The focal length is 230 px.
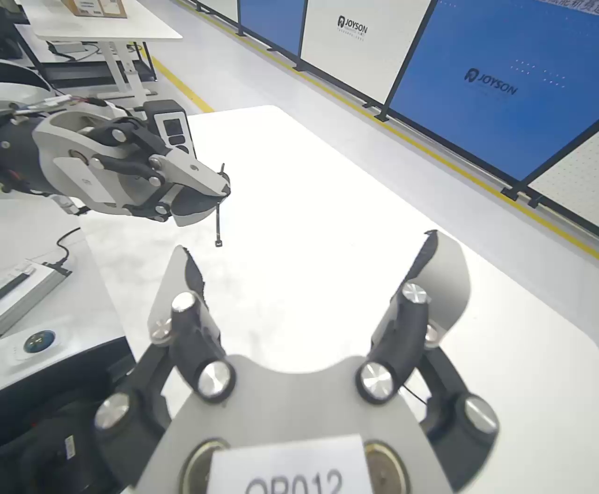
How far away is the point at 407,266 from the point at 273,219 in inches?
10.76

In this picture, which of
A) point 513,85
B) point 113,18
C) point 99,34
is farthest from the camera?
point 513,85

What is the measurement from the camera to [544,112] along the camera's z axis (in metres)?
1.410

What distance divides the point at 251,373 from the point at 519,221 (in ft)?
7.297

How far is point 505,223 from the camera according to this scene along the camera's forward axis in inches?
60.76

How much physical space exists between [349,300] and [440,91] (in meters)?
2.266

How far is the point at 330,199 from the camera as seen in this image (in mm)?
476

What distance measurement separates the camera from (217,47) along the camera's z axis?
8.431 feet

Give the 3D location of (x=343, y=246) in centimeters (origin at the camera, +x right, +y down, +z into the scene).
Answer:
(7.7, 2.1, 40.7)

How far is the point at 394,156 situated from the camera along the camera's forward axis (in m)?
1.827

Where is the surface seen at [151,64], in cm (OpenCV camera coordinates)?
(-130.7, -146.1, 178.3)

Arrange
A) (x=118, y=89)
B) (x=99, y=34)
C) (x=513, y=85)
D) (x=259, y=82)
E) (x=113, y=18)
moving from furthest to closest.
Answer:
(x=259, y=82) > (x=118, y=89) > (x=513, y=85) > (x=113, y=18) > (x=99, y=34)

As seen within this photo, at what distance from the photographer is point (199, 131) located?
0.539 m

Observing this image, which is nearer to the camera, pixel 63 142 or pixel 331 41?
pixel 63 142

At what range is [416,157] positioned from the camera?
6.079ft

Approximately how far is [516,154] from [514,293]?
6.074 ft

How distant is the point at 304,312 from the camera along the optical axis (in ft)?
1.050

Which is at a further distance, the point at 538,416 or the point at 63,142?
the point at 538,416

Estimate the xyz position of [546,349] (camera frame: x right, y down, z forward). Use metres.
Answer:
(0.403, 0.190, 0.350)

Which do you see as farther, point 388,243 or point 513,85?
point 513,85

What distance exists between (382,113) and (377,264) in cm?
233.6

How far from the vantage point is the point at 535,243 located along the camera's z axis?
4.820ft

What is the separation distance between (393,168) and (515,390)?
1.679 m
